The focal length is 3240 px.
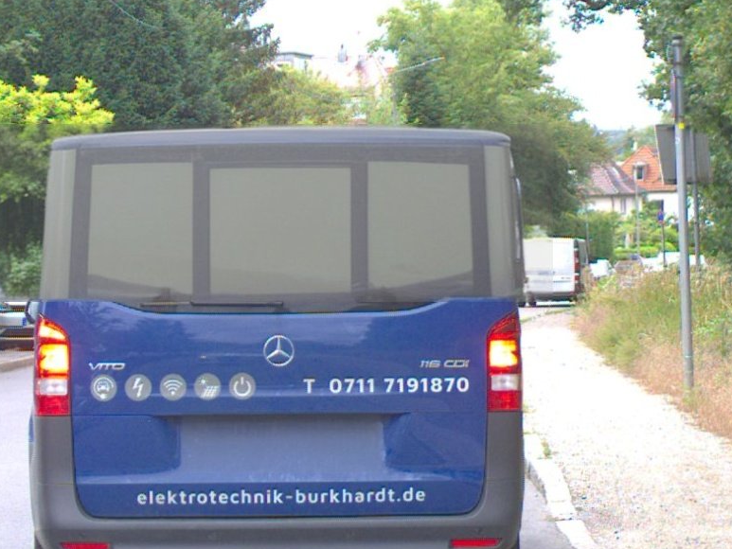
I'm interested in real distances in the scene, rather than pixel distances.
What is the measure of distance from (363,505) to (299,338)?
64 cm

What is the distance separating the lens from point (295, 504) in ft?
38.0

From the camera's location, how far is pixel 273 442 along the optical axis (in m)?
11.8

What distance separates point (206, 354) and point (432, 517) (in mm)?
999

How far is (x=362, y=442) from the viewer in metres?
11.7

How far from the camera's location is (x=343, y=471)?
457 inches

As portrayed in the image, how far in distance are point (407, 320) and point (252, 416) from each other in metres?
0.65

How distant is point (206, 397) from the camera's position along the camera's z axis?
11.6 m

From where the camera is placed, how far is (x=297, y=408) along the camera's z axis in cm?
1148

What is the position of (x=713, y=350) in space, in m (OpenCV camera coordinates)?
(2.98, 0.65, 28.00)

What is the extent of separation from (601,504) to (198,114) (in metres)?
49.4

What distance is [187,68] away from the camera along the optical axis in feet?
220

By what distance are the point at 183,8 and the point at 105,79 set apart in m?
2.21

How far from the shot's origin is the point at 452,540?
11.6 m

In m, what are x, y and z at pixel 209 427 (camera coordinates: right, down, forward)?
(-0.56, 0.55, 11.67)

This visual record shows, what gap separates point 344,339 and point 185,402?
613 millimetres

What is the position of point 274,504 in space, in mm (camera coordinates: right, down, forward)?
(-329, 819, 11603)

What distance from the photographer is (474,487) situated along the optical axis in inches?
460
